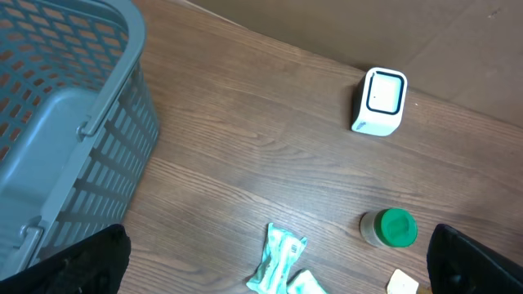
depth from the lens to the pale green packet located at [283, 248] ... 476 millimetres.
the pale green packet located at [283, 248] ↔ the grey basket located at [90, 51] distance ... 455 millimetres.
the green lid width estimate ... 73 millimetres.
